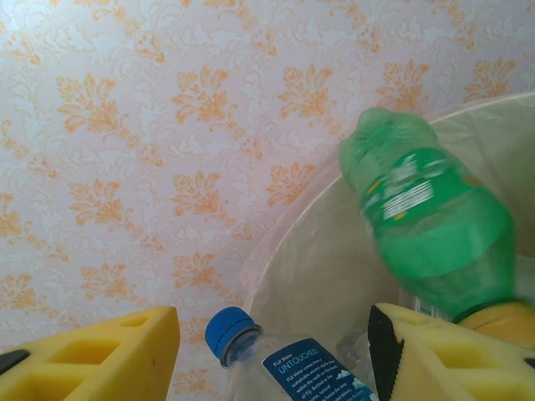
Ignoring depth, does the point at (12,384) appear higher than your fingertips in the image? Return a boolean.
False
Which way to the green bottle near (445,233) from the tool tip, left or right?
Right
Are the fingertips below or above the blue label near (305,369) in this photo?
Above
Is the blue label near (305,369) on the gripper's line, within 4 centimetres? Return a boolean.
False
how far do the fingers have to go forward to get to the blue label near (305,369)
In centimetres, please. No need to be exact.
~4 centimetres
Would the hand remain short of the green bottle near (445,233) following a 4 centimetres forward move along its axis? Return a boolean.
True
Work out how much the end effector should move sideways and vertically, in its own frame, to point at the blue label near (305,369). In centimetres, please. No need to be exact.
Right: 2 centimetres; down: 7 centimetres
